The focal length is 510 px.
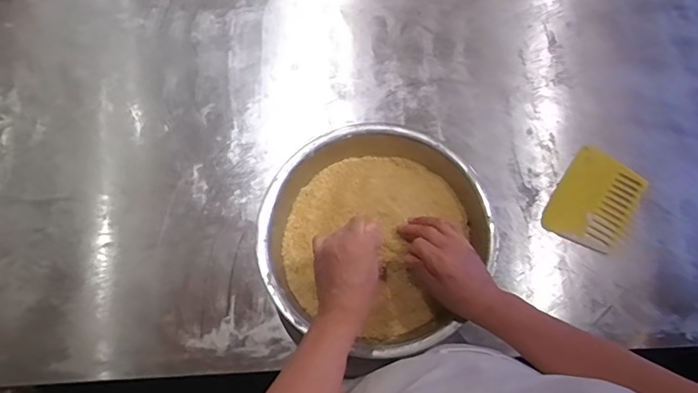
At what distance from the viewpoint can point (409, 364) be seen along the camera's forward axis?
0.569m

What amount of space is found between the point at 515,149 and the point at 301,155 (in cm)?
36.7

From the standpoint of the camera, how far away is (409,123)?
878 millimetres

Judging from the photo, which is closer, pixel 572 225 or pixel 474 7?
pixel 572 225

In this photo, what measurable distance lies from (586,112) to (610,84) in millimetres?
82

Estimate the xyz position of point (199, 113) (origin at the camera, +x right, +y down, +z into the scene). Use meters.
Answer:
(-0.268, -0.148, 0.907)

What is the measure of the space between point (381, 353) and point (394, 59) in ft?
1.772

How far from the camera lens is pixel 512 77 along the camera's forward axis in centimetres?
91.4

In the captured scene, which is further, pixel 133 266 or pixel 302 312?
pixel 133 266

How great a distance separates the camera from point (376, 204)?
75.0 centimetres

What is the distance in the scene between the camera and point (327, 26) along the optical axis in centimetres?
97.6

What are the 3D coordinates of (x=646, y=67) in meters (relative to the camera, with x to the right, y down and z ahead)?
(0.521, -0.225, 0.886)

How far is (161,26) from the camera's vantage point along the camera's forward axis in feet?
3.209

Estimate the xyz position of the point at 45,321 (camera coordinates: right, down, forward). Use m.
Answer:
(-0.476, 0.196, 0.794)

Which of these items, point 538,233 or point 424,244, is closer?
point 424,244

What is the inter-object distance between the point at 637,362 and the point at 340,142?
1.534ft

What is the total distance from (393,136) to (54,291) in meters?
0.591

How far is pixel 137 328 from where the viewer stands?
781mm

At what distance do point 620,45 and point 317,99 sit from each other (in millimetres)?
560

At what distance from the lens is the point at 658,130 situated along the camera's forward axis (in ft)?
2.781

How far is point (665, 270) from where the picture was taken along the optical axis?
2.540 feet

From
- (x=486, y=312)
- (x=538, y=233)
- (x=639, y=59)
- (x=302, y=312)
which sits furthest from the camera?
(x=639, y=59)

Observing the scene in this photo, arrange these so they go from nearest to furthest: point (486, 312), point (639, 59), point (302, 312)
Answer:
point (486, 312) < point (302, 312) < point (639, 59)
